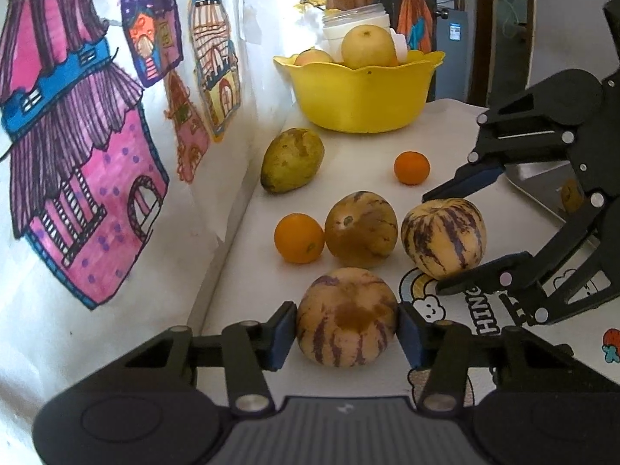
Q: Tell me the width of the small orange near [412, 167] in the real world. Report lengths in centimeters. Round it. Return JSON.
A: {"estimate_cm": 4}
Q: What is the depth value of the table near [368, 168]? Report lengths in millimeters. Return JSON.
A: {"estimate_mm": 322}
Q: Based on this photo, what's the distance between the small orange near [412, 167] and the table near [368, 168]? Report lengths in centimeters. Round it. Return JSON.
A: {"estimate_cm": 5}
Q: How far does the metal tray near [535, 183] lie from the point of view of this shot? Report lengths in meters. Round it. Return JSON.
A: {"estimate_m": 0.29}
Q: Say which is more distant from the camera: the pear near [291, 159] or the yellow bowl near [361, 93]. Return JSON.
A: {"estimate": "yellow bowl"}
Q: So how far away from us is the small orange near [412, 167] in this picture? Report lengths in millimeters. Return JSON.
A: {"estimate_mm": 286}
